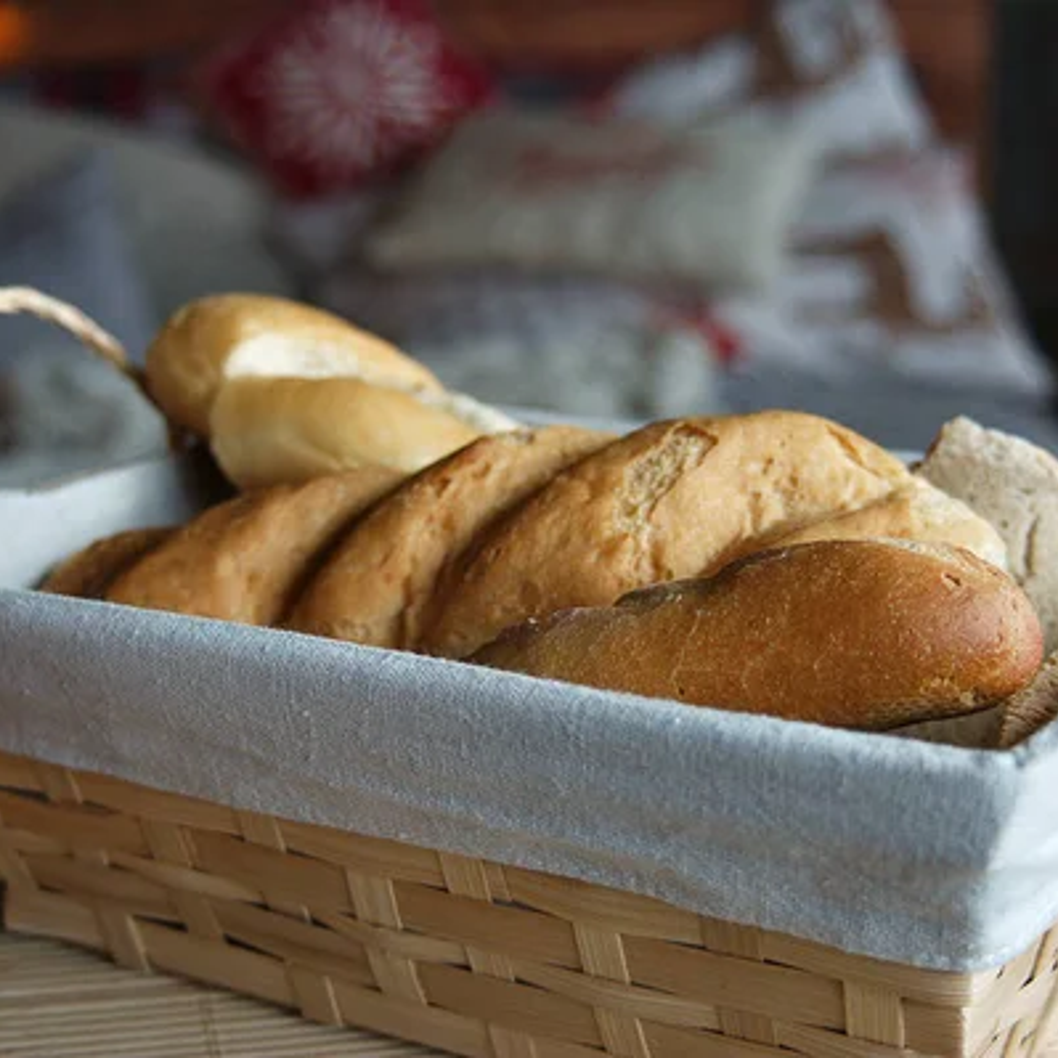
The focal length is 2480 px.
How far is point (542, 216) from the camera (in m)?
2.283
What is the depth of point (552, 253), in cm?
227.0
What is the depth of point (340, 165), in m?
2.560
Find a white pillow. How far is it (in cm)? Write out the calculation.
Pixel: (608, 197)
Edge pixels: (375, 234), (804, 186)
Apparent size = √((804 − 375)² + (234 − 186)²) = 432 px
True size ≈ 40.0 cm
Distance from the camera = focal length × true size / apparent size = 2480 × 40.0 / 432 = 229.6 cm
